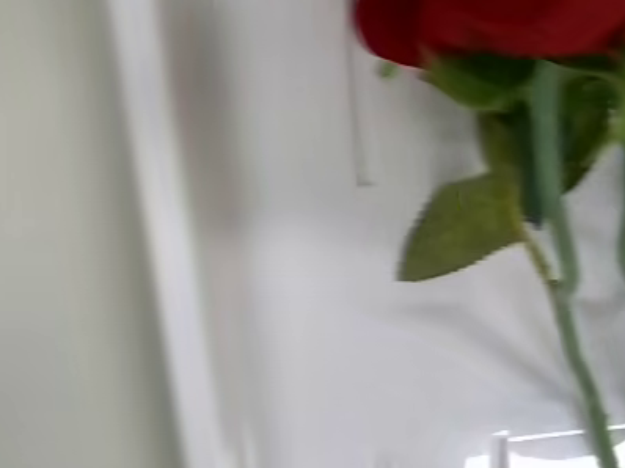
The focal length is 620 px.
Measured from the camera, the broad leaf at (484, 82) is eighteen centimetres away.
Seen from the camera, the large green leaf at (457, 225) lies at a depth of twenty-two centimetres.
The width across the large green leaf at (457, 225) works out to four centimetres.
